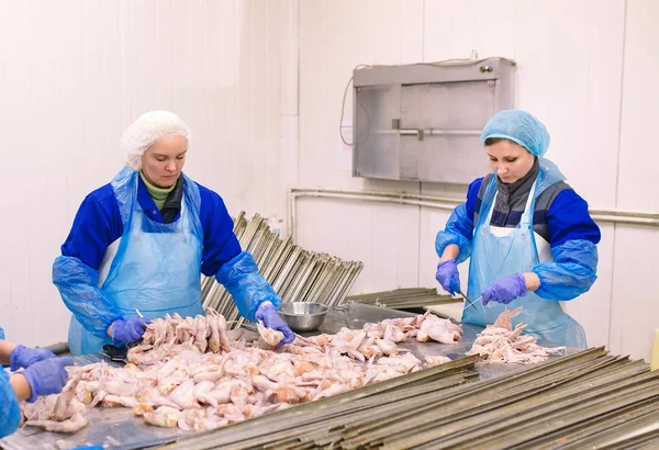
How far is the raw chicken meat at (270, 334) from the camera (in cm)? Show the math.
Endpoints: (256, 324), (283, 339)
Physical size ≈ 14.3 cm
Size in the image = √((283 - 256)² + (339 - 324)²) = 31 px
Focal length ≈ 710 px
Distance = focal length · physical size / size in the image = 710 · 14.3 / 31 = 327.5 cm
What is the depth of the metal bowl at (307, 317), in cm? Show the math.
Endpoints: (278, 310), (328, 310)
Physical size ≈ 25.6 cm
Size in the image = 328 - 278 = 50 px
Distance = focal length · physical size / size in the image = 710 · 25.6 / 50 = 363.5 cm
